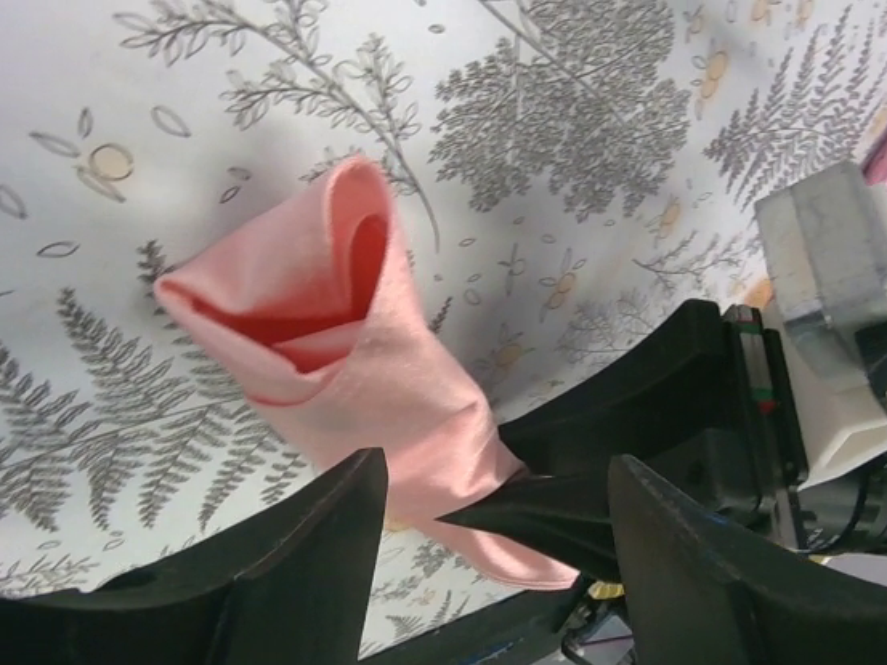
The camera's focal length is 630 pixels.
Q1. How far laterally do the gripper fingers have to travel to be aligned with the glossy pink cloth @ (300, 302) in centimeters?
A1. Maybe 4.2 centimetres to the left.

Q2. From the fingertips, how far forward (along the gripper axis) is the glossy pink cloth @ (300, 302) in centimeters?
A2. Approx. 1.9 centimetres.

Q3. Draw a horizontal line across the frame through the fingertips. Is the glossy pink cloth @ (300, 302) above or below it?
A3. In the frame, the glossy pink cloth @ (300, 302) is above the fingertips.

